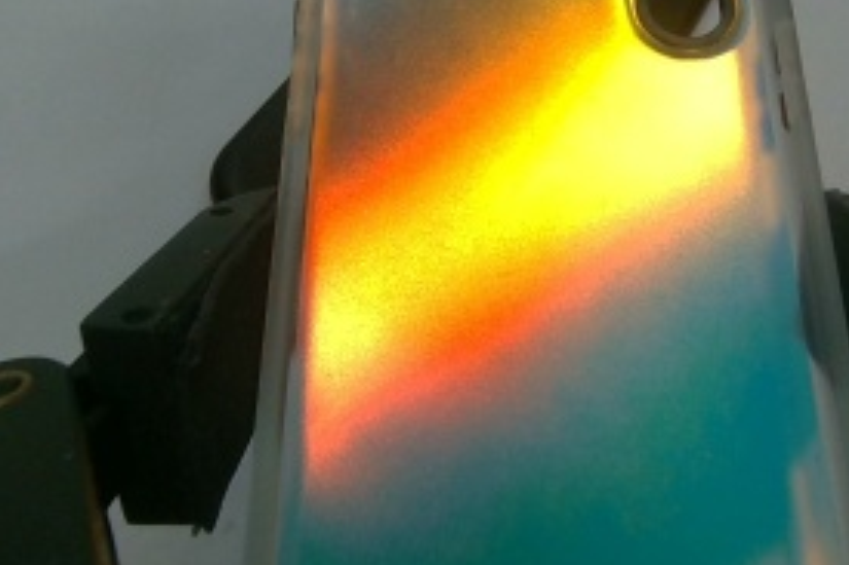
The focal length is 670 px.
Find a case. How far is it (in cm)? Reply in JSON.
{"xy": [563, 409], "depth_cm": 7.7}
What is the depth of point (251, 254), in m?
0.08
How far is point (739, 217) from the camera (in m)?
0.08
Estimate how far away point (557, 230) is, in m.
0.08
